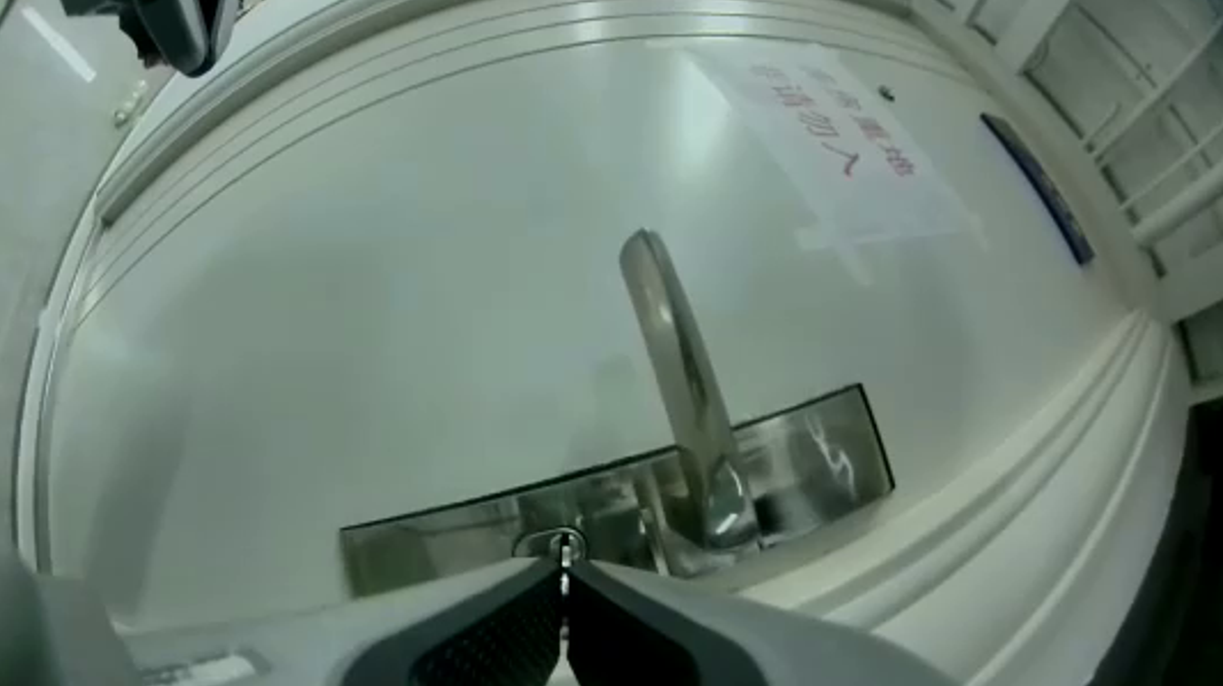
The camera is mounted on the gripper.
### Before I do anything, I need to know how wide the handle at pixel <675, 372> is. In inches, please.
Probably around 0.9 in.

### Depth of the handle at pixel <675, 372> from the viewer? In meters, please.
Its depth is about 0.130 m.

